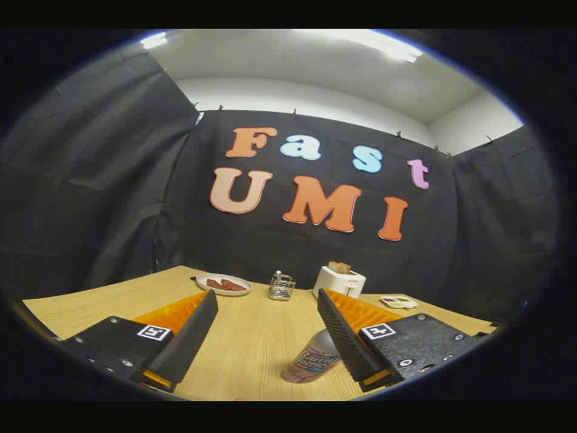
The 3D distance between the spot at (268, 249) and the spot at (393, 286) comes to 60.0 centimeters.
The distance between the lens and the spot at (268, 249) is 79.4 centimeters.
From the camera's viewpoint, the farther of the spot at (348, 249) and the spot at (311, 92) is the spot at (311, 92).
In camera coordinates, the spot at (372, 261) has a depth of 77.9 centimeters.
